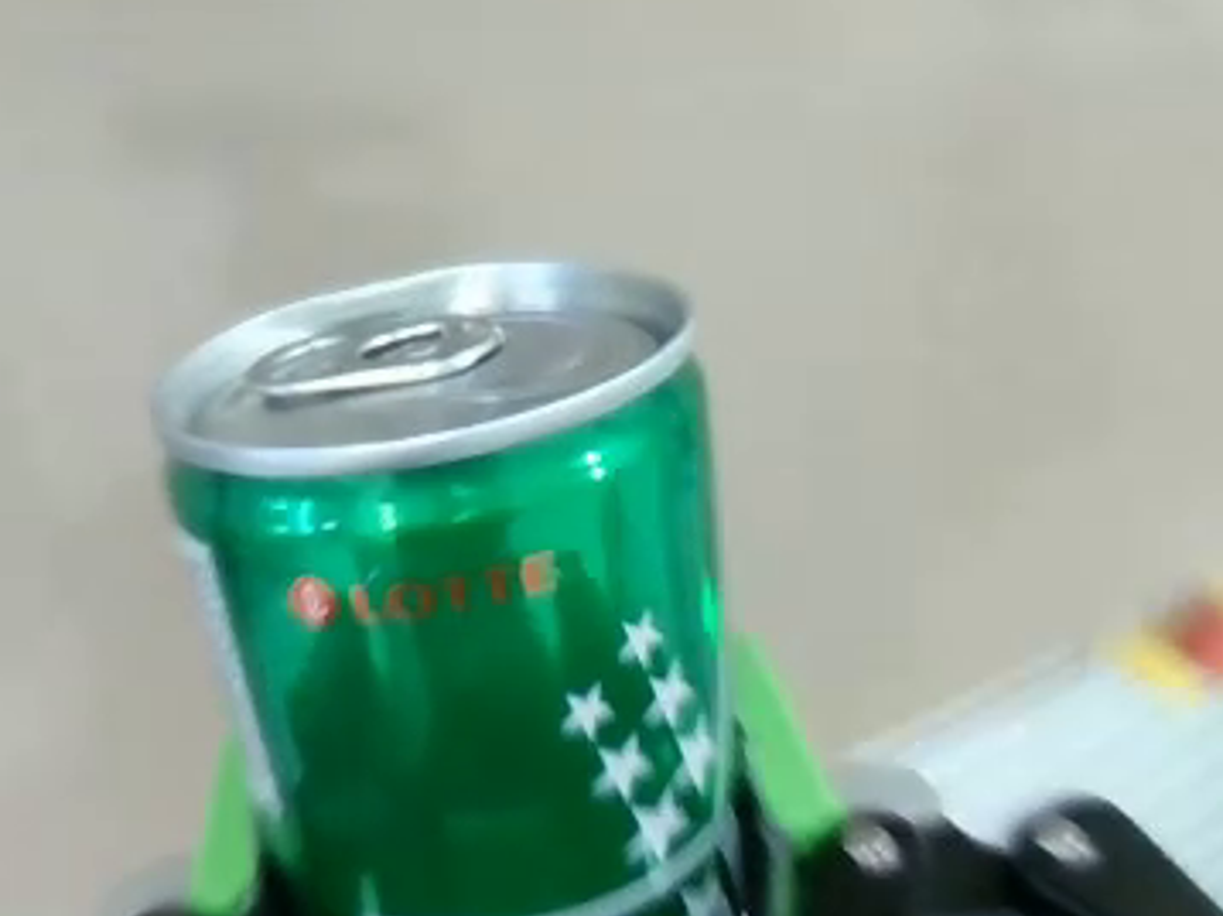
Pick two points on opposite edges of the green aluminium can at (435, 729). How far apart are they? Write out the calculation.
Actual span ≈ 4.4 cm
Edge pixels: (248, 754), (725, 691)
Apparent span = √((725 - 248)² + (754 - 691)²) = 481 px
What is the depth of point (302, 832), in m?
0.11
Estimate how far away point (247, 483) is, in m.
0.10
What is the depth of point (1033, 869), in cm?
9.3
